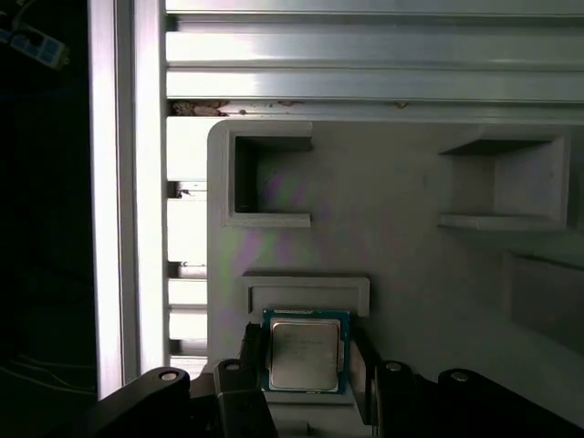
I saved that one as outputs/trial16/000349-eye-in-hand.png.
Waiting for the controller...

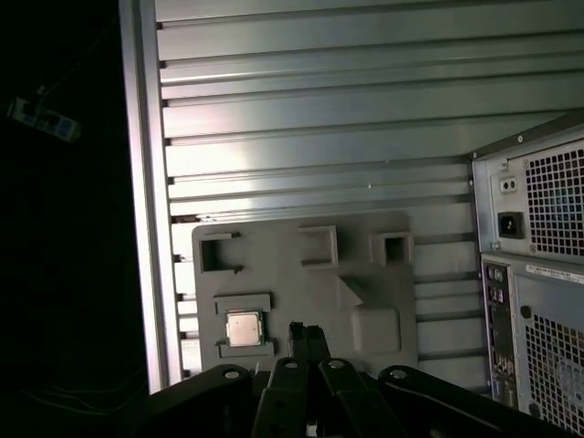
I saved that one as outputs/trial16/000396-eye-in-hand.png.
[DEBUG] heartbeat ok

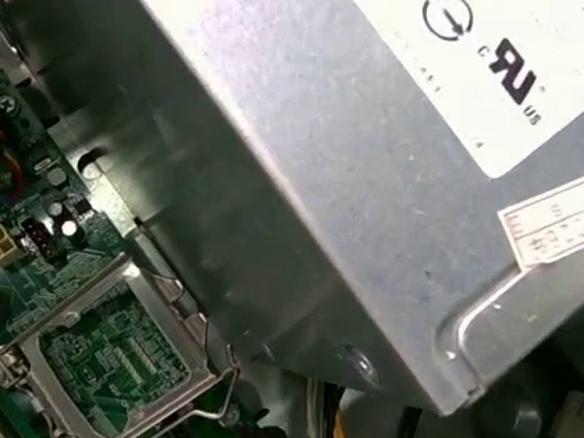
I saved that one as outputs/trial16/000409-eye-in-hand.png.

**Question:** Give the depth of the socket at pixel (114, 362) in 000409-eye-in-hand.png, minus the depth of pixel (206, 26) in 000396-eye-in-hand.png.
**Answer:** -7.4 in

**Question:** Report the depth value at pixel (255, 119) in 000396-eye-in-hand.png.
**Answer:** 14.5 in

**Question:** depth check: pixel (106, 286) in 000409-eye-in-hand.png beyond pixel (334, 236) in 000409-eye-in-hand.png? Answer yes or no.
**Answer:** Yes

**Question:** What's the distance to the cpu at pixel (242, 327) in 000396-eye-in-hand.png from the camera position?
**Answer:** 13.8 in

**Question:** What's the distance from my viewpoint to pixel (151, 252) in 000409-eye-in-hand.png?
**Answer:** 7.7 in

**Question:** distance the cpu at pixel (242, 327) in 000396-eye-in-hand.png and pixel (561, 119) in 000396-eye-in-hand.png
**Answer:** 11.9 in

